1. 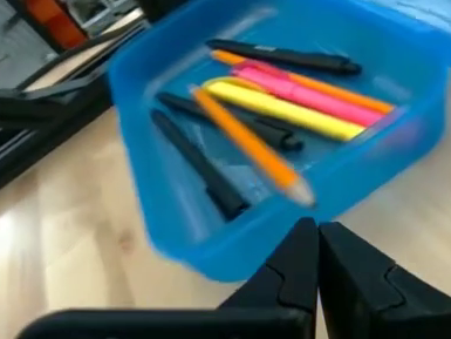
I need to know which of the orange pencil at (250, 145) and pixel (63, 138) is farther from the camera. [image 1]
Pixel (63, 138)
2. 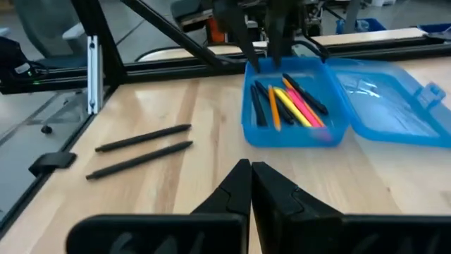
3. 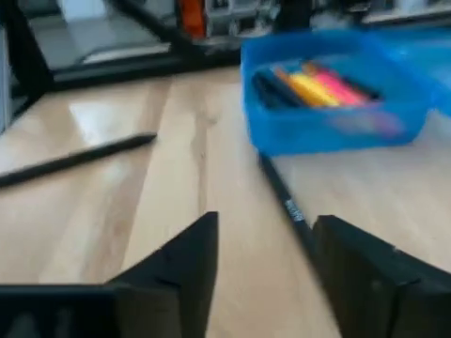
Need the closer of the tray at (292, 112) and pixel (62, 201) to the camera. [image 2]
Pixel (62, 201)
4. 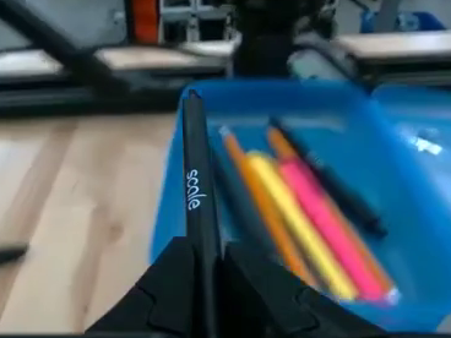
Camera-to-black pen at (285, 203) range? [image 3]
Approx. 191 mm
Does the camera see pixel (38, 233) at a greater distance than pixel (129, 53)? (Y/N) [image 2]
N
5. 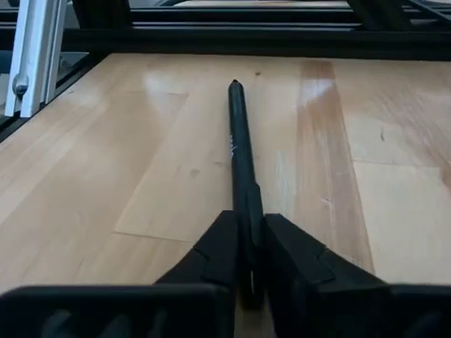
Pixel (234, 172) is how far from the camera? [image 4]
Approx. 284 mm
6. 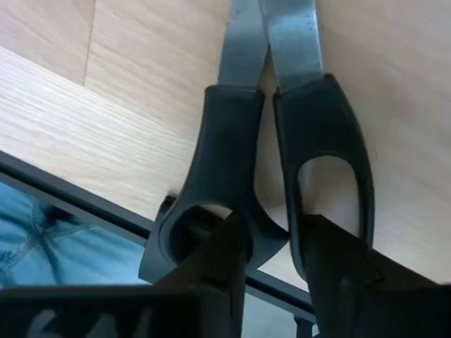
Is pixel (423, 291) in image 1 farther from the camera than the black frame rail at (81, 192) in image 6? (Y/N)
N
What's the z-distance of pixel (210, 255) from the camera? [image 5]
Approx. 71 mm
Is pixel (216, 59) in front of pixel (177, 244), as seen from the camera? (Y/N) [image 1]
N
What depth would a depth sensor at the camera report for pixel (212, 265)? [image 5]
Approx. 66 mm
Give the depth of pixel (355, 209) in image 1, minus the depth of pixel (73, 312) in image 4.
-38 mm
